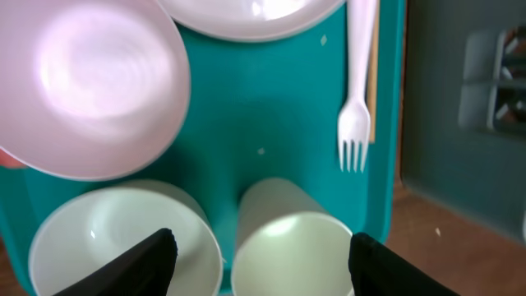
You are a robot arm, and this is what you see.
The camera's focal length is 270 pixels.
Would shoving the white fork at (355, 117) leftward bring it closer to the middle of the picture? Return JSON.

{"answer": "yes"}

With pixel x growing to the right, is the white fork at (355, 117)'s x-coordinate larger or smaller than the gripper's in the camera image? Return JSON.

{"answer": "larger"}

